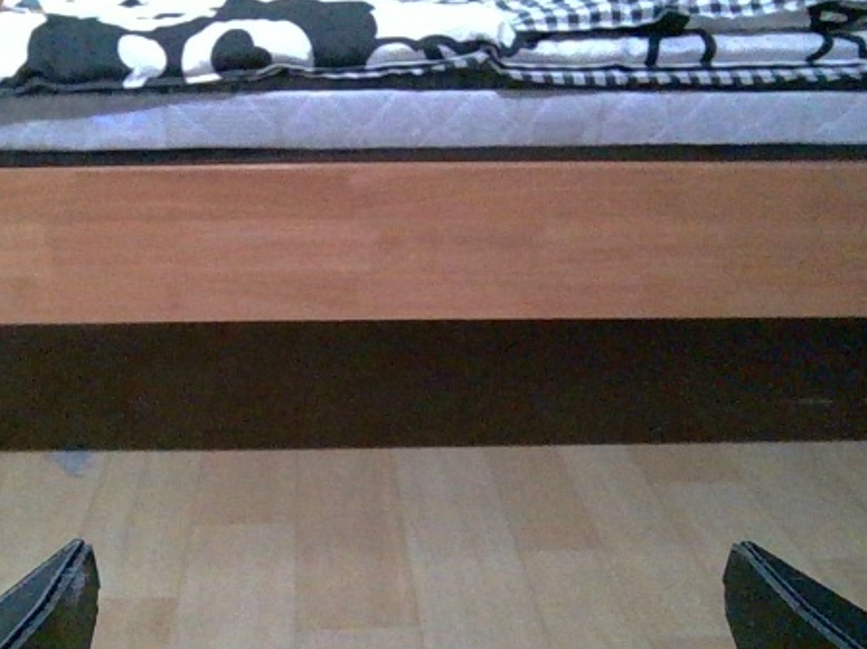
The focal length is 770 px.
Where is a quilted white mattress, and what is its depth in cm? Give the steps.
Location: (340, 120)
Edge pixels: (342, 91), (343, 149)
Apparent span = sqrt((343 - 342)**2 + (149 - 91)**2) = 58 px
Real span ~ 5.5 cm
Distance from the camera = focal length * real span / apparent span = 770 * 5.5 / 58 = 73.0 cm
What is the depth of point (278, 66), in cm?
73.3
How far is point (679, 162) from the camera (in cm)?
76.9
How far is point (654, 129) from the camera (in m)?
0.773
